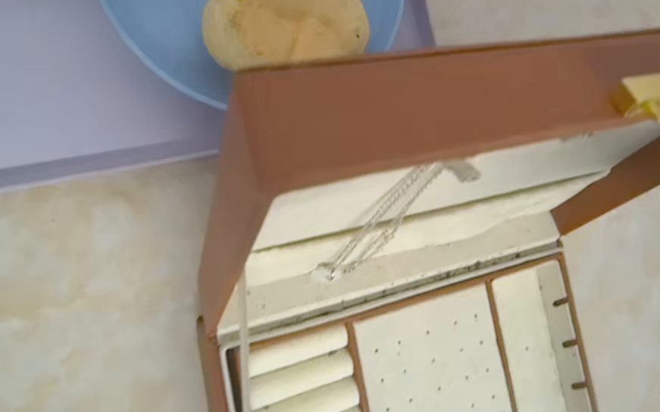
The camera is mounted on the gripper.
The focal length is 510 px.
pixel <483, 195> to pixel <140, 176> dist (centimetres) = 18.9
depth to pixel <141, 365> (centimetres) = 29.1
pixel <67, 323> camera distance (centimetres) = 27.8
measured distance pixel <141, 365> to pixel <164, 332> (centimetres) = 1.9
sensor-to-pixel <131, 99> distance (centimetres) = 29.0
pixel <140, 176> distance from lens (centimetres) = 29.4
